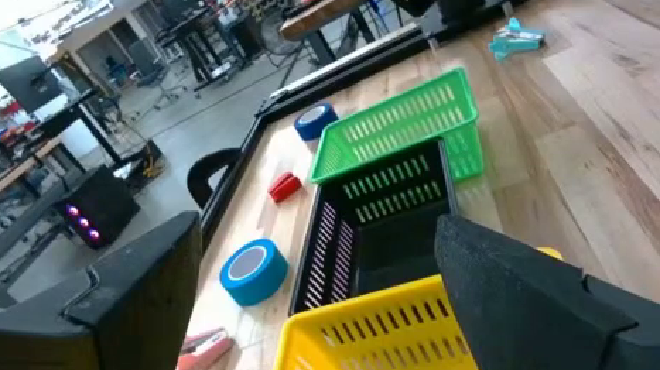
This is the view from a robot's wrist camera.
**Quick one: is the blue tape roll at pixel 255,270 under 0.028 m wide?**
nope

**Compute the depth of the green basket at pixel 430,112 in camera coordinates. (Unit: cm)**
about 46.0 cm

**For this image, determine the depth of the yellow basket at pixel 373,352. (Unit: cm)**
about 27.0 cm

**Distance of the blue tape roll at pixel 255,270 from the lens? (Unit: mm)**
about 409 mm

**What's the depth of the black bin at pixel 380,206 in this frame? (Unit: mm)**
about 401 mm

